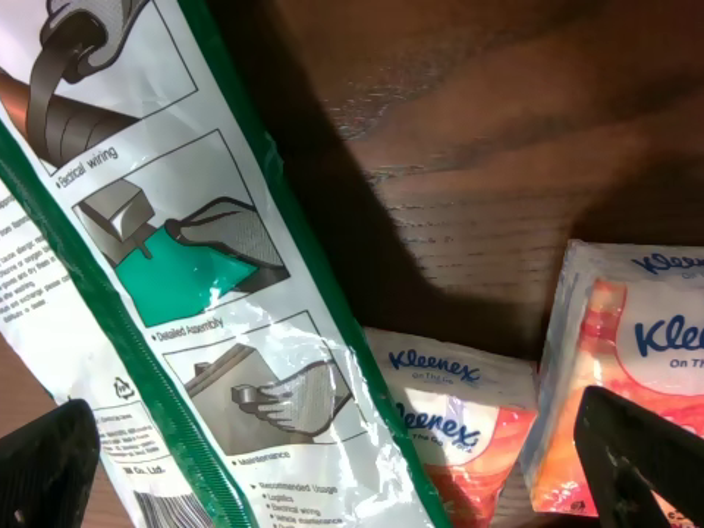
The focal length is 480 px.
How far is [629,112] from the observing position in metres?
0.12

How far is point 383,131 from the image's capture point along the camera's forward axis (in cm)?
12.4

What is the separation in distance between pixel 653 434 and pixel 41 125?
140 mm

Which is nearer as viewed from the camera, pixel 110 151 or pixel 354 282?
pixel 110 151

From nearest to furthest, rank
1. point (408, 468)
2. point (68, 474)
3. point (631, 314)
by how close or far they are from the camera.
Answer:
1. point (68, 474)
2. point (631, 314)
3. point (408, 468)

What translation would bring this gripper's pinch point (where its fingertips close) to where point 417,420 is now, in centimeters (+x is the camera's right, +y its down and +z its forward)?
(2.3, 0.8, 3.5)

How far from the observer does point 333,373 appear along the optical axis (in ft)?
0.40

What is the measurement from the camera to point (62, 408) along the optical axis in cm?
8.6

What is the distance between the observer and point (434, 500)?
0.13m

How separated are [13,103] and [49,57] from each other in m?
0.02

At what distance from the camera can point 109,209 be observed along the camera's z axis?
11.6 cm

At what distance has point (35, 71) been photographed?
107 millimetres

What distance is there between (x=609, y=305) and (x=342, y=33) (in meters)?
0.09

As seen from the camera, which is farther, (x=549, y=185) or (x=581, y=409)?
(x=549, y=185)

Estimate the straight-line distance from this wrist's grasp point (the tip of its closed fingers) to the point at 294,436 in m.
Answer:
0.04

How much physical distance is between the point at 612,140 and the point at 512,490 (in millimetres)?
123

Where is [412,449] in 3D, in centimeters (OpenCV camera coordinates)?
(1.6, 5.0, 13.0)

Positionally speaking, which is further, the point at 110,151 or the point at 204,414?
the point at 204,414

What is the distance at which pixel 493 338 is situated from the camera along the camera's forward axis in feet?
0.48

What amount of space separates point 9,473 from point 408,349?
100mm

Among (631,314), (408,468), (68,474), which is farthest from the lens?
(408,468)

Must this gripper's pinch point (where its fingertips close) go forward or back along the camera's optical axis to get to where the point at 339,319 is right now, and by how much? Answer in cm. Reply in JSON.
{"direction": "forward", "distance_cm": 2.3}

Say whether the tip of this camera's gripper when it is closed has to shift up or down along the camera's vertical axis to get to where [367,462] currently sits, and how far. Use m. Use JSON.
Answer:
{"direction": "down", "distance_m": 0.020}

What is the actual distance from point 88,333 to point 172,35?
0.10 m

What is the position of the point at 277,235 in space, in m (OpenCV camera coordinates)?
(-0.018, -0.007, 0.112)

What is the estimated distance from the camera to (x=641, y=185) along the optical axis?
121mm

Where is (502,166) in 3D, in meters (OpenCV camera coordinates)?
(0.038, -0.025, 0.124)
